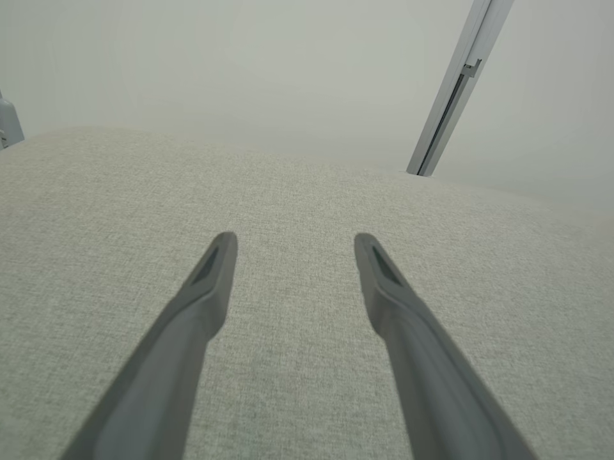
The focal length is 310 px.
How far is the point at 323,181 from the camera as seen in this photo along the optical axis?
368 millimetres

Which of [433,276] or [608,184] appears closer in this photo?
[433,276]

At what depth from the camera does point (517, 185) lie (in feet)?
2.472

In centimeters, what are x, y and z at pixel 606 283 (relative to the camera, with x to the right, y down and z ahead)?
(28.4, 5.1, 29.0)

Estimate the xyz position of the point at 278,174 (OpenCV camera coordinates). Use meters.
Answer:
(-0.034, -0.066, 0.366)

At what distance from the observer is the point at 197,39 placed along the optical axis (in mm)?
608

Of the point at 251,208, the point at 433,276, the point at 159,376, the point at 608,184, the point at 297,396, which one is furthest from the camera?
the point at 608,184

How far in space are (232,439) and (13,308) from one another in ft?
0.487

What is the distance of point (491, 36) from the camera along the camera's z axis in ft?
1.875

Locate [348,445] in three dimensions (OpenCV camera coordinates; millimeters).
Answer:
(20, 107, 156)

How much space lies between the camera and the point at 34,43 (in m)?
0.628

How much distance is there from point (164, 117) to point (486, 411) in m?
0.805

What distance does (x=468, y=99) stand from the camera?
0.646 metres

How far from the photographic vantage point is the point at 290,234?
0.269 meters

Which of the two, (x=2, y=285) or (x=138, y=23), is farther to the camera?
(x=138, y=23)

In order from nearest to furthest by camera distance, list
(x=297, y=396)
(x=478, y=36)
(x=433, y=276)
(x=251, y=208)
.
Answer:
(x=297, y=396)
(x=433, y=276)
(x=251, y=208)
(x=478, y=36)

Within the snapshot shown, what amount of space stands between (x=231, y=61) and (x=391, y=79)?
331mm

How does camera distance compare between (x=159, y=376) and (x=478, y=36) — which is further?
(x=478, y=36)

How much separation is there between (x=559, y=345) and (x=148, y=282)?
290mm

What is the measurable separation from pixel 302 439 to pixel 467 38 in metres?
0.704

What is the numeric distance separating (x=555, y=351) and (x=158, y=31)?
30.67 inches

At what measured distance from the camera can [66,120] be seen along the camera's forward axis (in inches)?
28.68

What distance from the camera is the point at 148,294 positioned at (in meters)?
0.200
